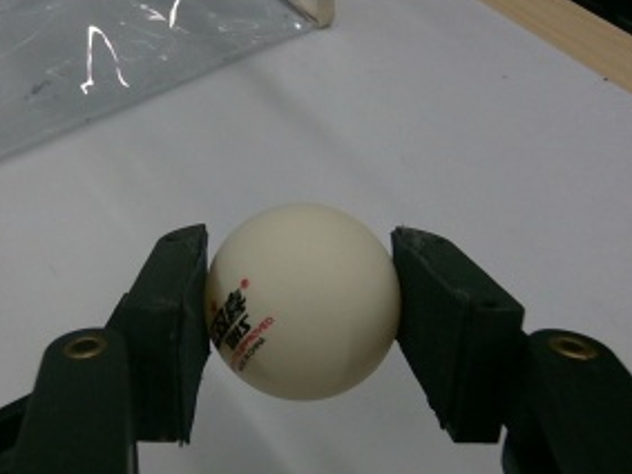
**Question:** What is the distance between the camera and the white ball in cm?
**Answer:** Roughly 7.3 cm

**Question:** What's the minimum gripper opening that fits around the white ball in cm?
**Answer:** Roughly 3.4 cm

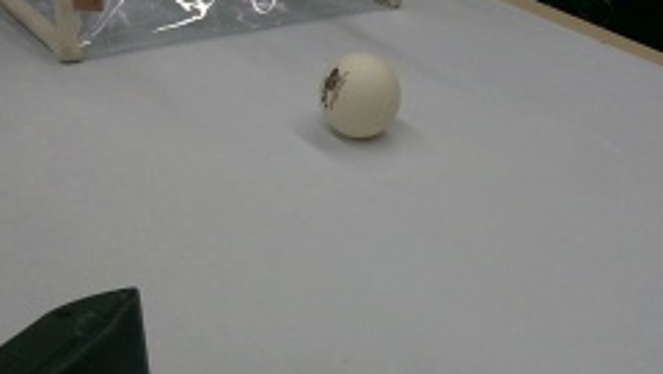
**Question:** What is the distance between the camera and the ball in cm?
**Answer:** Roughly 27.8 cm

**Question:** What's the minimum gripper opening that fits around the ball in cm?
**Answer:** Roughly 3.8 cm

